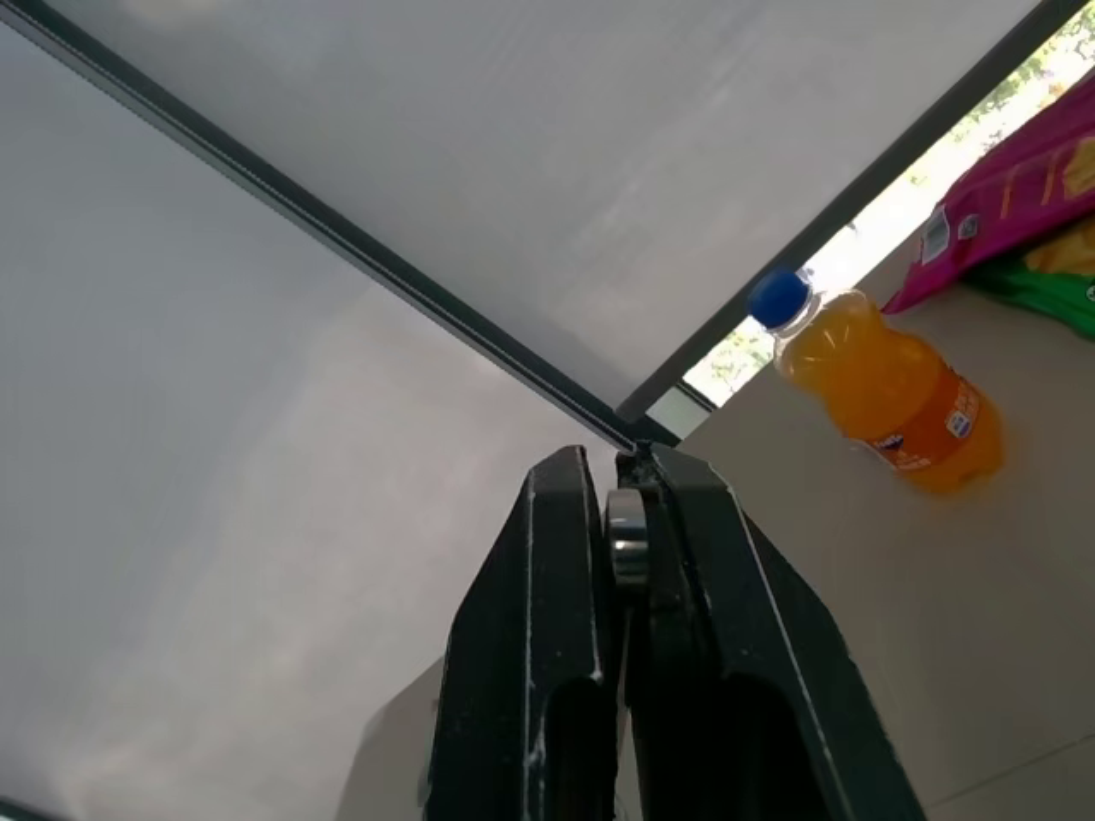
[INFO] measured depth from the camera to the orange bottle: 34.1 centimeters
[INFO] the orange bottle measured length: 15.7 centimeters
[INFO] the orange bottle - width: 5.9 centimeters
